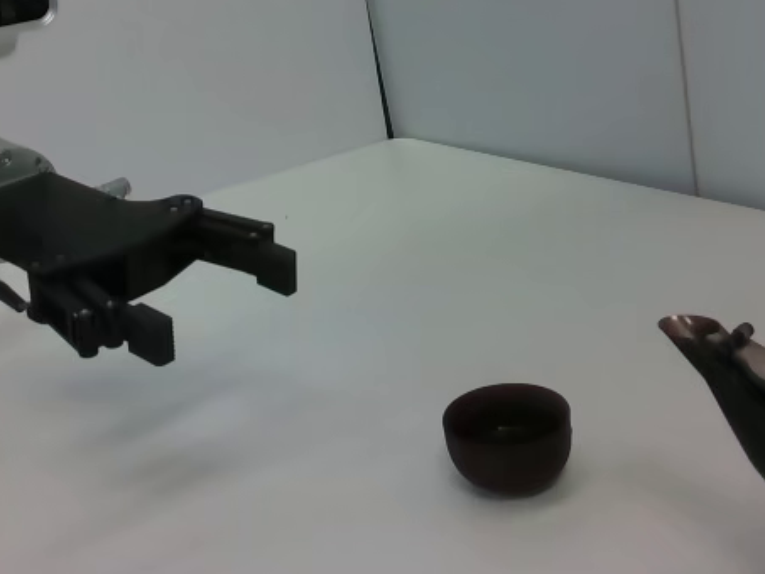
For someone being photographed and looking back at this camera, is the teacup on their left or right?
left
To stop the teacup from being pushed sideways into the spout, which side of the teacup should a stopper go on, right or left, as the camera sees it?
right
Which half, top or bottom, does the spout occupy after the frame is given a three-quarter turn clockwise?
top
